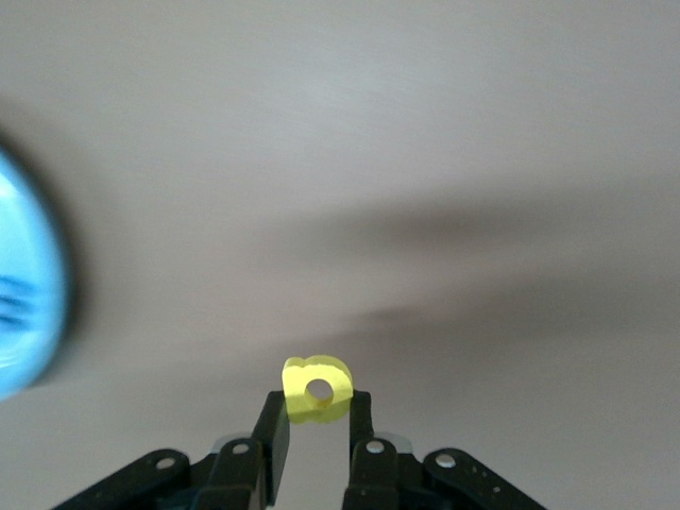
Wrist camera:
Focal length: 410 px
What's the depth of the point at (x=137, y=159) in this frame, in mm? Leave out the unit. 233
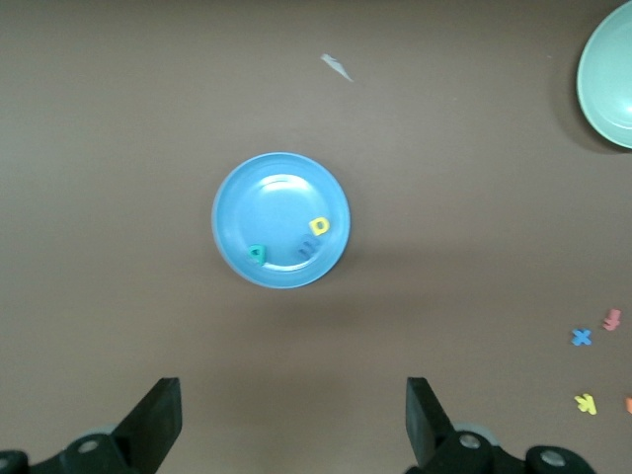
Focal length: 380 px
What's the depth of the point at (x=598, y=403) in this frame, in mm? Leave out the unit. 596
